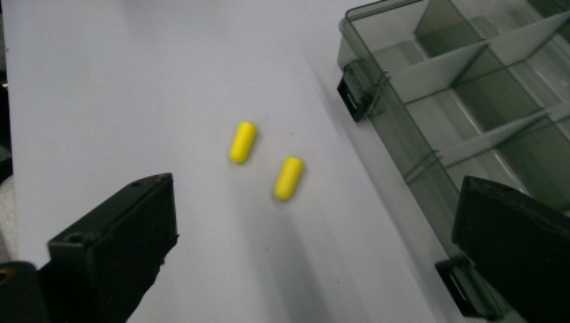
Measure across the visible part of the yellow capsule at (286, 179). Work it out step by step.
Actual span ≈ 2.5 cm
Edges: (279, 199), (295, 158)
Span in pixels = √((295 - 279)² + (199 - 158)²) = 44 px
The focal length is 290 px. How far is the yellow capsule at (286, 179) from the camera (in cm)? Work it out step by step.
Depth = focal length × actual span / span in pixels = 290 × 2.5 / 44 = 16.5 cm
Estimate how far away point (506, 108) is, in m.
0.162
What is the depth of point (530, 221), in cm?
6.4
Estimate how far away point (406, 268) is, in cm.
15.6
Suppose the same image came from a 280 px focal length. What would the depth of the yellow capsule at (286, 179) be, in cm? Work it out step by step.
Depth = focal length × actual span / span in pixels = 280 × 2.5 / 44 = 15.9 cm
